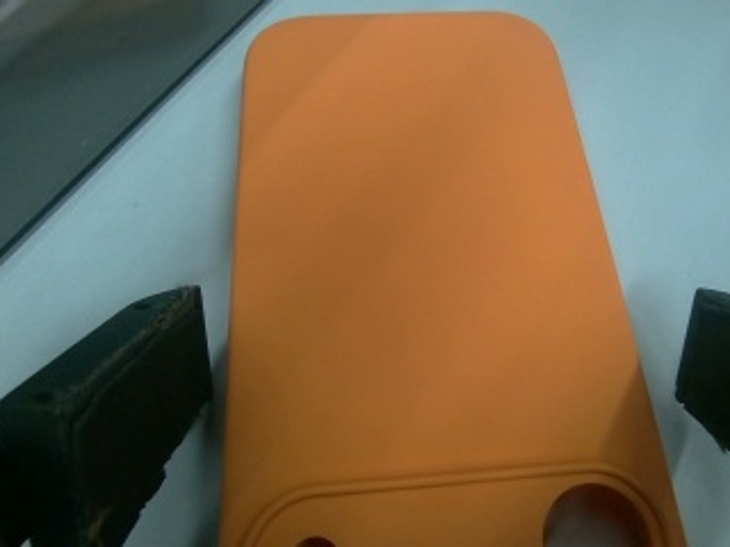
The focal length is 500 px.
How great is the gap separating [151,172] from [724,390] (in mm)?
123

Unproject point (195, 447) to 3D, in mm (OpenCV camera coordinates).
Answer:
(-31, 32, 93)

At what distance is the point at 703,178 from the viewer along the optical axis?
114mm

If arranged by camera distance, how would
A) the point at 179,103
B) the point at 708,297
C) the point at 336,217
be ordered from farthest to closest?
the point at 179,103
the point at 336,217
the point at 708,297

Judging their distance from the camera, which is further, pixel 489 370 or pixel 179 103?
pixel 179 103

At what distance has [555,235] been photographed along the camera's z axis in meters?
0.10

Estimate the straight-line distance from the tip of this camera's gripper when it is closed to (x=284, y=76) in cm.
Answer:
6.4

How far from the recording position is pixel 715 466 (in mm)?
91

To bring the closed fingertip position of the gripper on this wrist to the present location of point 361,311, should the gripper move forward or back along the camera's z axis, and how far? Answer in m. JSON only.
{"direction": "back", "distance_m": 0.020}

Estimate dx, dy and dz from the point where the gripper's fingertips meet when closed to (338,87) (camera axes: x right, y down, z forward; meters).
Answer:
(-0.023, -0.050, 0.001)

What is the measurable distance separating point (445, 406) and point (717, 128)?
0.10 m

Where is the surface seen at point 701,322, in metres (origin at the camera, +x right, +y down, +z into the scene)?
(0.055, 0.008, 0.076)

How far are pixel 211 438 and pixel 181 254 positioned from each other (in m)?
0.04

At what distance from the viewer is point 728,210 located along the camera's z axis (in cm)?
11.0

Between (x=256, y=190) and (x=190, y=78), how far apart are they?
4.8cm

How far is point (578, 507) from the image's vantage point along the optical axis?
0.265ft

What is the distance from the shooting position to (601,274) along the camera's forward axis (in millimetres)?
94

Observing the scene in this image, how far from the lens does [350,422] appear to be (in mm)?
85

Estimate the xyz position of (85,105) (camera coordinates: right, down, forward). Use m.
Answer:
(-0.069, -0.042, 0.127)

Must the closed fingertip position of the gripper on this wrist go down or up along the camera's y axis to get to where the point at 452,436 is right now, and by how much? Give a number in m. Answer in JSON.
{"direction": "down", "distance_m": 0.020}

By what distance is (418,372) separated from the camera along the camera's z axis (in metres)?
0.09

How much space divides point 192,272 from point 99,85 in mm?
59

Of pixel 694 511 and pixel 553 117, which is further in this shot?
pixel 553 117

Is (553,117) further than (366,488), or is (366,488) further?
(553,117)

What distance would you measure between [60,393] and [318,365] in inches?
1.60

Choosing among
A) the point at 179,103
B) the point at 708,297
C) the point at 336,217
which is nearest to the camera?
the point at 708,297

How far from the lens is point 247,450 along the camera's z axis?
3.29 inches
